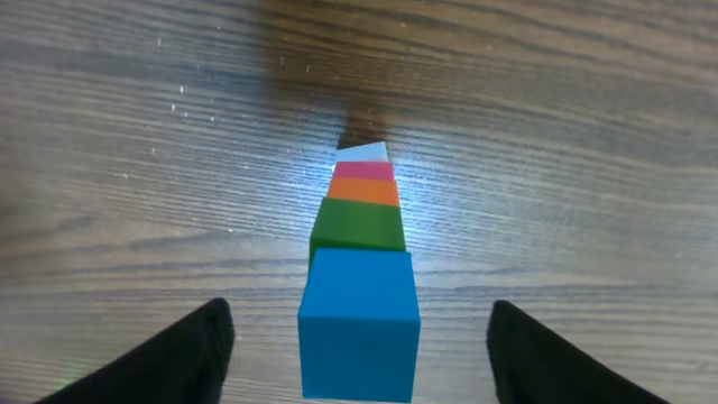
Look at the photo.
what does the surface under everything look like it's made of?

it looks like wood, going by the brown grain.

the depth at the point at x=365, y=152? I need it in centimeters.

18.9

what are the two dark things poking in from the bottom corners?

they look like the gripper's fingers.

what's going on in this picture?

a gripper with two dark fingers is over a wood-grain surface, with a line or stack of colorful blocks between them.

